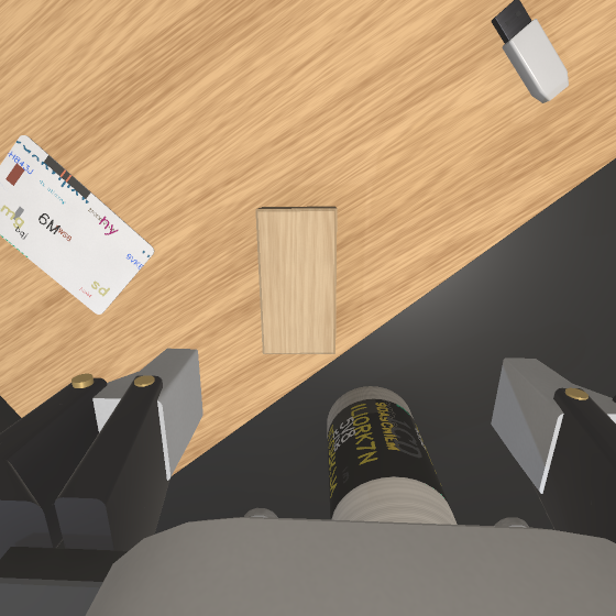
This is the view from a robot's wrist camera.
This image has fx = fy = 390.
Relative to the camera, the bottle at (381, 462) sits at a depth of 17.1 cm.
Relative to the camera, the card at (66, 228) sits at a depth of 21.3 cm.
Relative to the camera, the plug at (530, 52) sits at a depth of 17.6 cm.
Relative to the camera, the block at (297, 278) sits at a depth of 19.4 cm.
